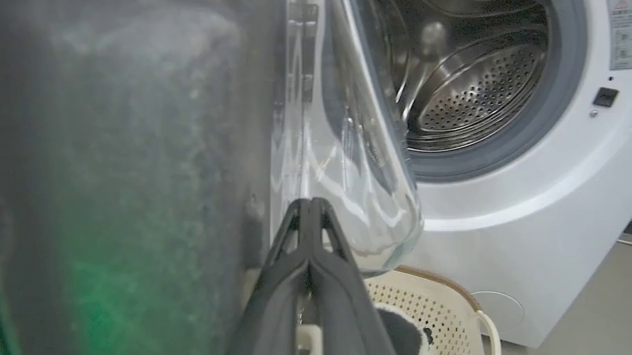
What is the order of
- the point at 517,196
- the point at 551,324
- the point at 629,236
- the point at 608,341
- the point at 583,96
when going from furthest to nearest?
1. the point at 629,236
2. the point at 608,341
3. the point at 551,324
4. the point at 517,196
5. the point at 583,96

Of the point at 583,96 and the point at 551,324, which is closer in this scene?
the point at 583,96

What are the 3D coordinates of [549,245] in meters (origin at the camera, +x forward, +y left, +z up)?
(0.492, -0.348, -0.102)

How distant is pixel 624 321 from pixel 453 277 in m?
0.480

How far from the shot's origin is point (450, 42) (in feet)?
1.505

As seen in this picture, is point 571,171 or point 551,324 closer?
point 571,171

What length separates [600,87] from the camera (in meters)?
0.400

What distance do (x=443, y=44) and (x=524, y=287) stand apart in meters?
0.407

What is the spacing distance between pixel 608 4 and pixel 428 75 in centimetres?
21.0

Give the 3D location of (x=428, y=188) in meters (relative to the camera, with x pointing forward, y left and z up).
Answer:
(0.529, -0.176, -0.019)

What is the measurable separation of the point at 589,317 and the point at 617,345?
2.83 inches

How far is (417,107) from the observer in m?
0.511

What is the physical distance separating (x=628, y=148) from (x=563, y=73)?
124 millimetres

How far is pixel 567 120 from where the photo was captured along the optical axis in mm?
429

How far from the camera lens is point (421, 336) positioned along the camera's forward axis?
501 mm

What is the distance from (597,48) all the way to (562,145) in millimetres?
124

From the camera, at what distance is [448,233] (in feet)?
1.750

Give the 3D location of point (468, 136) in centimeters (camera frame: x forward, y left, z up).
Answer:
(49.2, -22.1, 5.9)

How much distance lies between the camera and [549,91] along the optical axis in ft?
1.379

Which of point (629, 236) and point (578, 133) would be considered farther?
point (629, 236)

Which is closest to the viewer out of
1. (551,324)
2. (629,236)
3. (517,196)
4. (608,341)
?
(517,196)

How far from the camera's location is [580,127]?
1.401 feet

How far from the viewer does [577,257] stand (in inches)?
19.21
